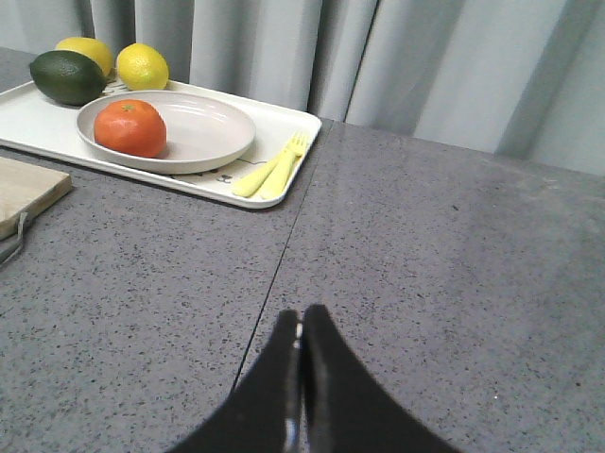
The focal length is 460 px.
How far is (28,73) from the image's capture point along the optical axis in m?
0.664

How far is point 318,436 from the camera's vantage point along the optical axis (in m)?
0.068

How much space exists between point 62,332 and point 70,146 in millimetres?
270

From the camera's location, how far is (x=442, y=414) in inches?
11.79

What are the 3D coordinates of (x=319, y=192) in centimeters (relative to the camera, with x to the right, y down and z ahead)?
(2.2, -2.5, 51.3)

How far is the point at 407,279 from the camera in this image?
409 mm

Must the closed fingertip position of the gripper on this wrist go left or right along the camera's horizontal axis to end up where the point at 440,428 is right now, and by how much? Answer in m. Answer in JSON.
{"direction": "right", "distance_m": 0.085}

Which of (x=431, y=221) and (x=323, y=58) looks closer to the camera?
(x=431, y=221)

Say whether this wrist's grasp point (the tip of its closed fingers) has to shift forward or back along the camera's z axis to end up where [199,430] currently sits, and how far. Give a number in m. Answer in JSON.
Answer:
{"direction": "back", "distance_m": 0.050}

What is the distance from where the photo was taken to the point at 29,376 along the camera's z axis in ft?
0.922

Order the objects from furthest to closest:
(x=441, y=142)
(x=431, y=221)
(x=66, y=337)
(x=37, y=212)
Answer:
(x=441, y=142) > (x=431, y=221) > (x=37, y=212) > (x=66, y=337)

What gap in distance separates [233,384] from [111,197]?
24.0 centimetres

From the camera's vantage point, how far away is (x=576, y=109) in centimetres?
65.5

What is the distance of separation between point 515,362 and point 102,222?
1.166 feet

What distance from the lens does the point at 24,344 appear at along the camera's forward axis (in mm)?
299

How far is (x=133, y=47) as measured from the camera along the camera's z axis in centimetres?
63.0

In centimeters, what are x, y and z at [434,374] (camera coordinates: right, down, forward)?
(9.4, 11.0, 32.6)

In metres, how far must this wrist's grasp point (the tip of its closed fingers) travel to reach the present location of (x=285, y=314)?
0.014

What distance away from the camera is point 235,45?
27.74 inches

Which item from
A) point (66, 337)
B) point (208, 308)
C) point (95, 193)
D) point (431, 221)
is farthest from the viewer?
point (431, 221)

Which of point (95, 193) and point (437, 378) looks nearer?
point (437, 378)

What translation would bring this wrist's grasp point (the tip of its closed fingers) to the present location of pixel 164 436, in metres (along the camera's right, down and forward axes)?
(-0.078, 0.091, 0.145)

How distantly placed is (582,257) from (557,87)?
0.937ft

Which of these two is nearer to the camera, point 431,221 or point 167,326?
point 167,326

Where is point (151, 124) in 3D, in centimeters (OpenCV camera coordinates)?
(-15.0, -9.3, 47.5)

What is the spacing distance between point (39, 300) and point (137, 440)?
13.5 cm

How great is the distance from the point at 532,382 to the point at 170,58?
66.1 cm
